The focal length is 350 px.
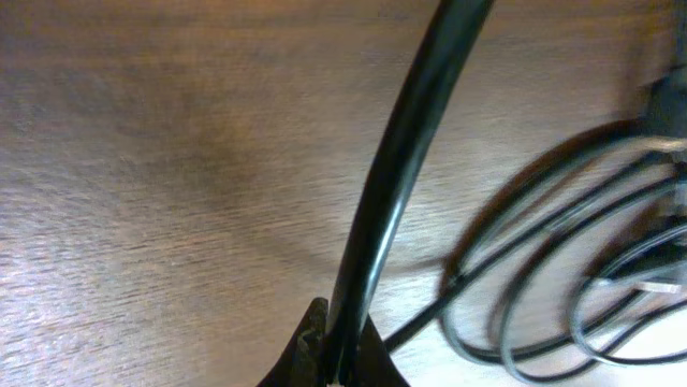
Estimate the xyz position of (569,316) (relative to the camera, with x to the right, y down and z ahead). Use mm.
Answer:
(143, 78, 219)

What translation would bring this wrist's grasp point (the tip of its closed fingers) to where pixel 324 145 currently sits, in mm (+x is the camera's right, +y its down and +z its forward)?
(-5, -48, 8)

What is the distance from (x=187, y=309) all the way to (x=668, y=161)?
217mm

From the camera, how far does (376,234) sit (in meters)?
0.063

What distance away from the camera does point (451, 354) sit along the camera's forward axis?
0.650 ft

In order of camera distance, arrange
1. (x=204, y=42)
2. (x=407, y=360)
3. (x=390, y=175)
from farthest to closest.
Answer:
1. (x=407, y=360)
2. (x=204, y=42)
3. (x=390, y=175)

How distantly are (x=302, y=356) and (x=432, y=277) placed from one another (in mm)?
102

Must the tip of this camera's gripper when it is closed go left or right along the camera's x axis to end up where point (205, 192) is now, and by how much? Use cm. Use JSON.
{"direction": "left", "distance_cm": 3.9}

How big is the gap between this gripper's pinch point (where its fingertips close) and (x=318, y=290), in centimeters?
4.1

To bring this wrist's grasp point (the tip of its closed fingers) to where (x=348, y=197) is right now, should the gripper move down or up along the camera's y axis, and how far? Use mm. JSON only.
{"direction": "up", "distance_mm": 33}

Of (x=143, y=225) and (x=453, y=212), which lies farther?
(x=453, y=212)

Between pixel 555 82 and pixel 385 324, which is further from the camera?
pixel 385 324

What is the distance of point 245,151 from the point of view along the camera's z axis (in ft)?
0.318

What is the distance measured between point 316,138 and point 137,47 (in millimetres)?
48

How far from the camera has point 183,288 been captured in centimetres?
11.5

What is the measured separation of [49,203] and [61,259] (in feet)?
0.061

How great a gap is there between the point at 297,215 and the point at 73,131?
0.062m

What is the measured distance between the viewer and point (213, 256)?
11.2cm

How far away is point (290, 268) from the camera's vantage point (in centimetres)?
12.5

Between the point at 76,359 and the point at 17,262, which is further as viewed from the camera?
the point at 76,359

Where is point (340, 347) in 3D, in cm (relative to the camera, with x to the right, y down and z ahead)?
(-0.1, 3.0, 6.9)

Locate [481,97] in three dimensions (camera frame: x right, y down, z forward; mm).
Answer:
(44, -31, 112)

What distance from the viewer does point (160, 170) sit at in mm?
92

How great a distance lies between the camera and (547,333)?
0.738 ft

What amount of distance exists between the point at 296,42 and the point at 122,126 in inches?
1.85

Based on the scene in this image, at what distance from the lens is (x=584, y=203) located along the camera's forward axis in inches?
6.31

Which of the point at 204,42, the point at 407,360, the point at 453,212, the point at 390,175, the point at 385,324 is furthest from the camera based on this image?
the point at 407,360
